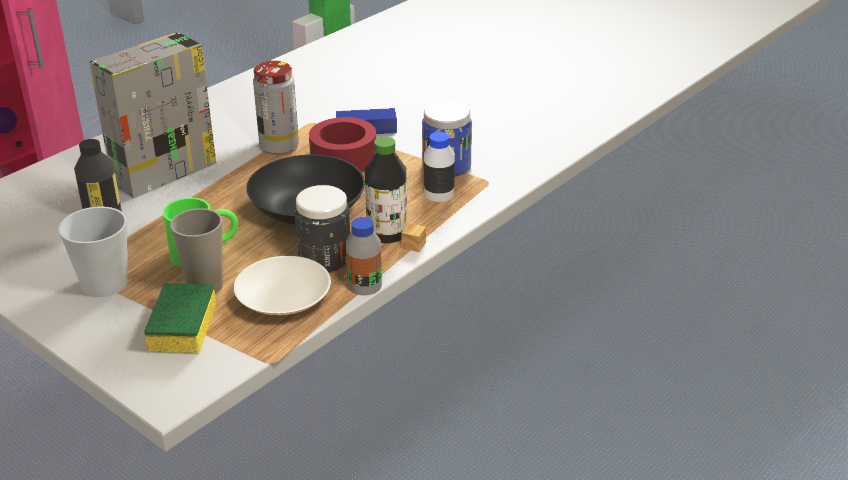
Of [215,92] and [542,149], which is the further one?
[215,92]

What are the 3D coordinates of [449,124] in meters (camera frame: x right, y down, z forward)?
(0.040, -0.181, 1.765)

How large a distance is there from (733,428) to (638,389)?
0.703 ft

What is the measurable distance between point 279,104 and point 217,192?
0.581 feet

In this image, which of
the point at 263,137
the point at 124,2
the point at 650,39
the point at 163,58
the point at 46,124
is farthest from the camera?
the point at 124,2

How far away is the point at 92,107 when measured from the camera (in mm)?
3524

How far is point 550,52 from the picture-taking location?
2.214m

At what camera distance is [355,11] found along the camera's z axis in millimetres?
4146

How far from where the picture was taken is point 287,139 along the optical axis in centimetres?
187.0

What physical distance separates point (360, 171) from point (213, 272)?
0.321 metres

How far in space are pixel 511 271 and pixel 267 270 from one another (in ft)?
4.197

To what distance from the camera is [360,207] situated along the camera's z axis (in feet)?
5.736

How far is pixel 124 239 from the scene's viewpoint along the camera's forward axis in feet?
5.036

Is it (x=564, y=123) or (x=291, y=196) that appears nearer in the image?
(x=291, y=196)

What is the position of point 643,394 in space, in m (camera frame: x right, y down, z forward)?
(0.470, 0.331, 2.415)

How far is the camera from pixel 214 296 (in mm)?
1530

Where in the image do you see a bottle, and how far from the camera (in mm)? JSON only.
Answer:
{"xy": [363, 258], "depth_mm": 1526}

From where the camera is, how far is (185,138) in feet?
5.892
